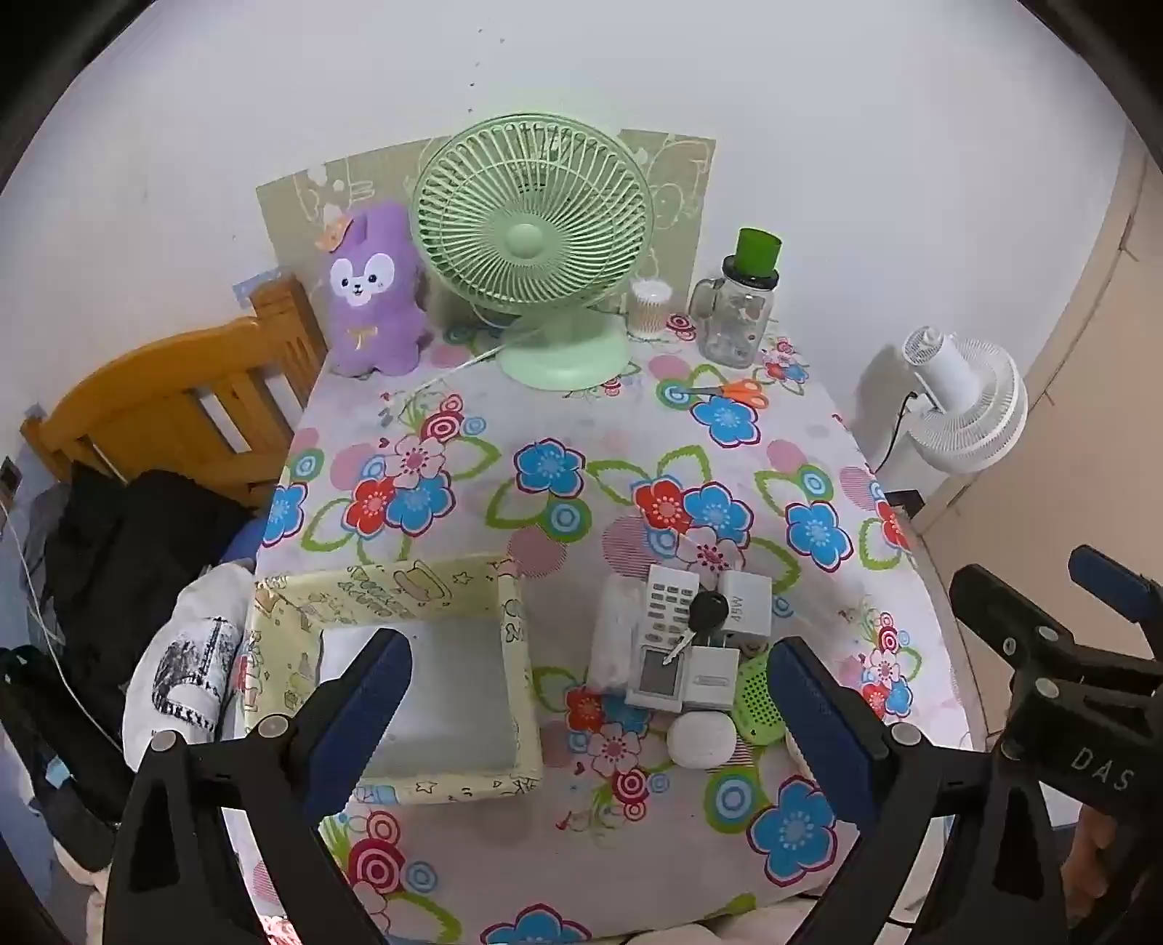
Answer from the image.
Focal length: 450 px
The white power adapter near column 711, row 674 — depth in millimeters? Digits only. 317
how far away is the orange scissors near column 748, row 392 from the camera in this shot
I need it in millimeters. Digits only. 540
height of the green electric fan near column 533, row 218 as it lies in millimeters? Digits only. 311
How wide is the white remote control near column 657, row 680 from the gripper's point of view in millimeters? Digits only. 39
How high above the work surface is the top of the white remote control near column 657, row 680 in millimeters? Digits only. 20
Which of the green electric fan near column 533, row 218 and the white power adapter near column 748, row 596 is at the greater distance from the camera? white power adapter
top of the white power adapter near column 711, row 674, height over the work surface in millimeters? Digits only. 31
